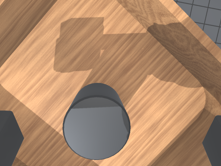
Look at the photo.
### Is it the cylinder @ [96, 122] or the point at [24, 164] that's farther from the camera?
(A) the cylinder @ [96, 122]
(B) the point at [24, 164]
B

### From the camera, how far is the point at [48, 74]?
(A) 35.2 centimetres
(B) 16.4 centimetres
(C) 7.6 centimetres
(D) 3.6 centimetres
B

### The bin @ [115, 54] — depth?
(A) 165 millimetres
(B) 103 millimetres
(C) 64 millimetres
A

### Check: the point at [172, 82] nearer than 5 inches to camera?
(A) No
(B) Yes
A

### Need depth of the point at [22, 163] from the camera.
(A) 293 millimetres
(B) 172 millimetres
B

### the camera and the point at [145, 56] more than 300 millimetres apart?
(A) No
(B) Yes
A

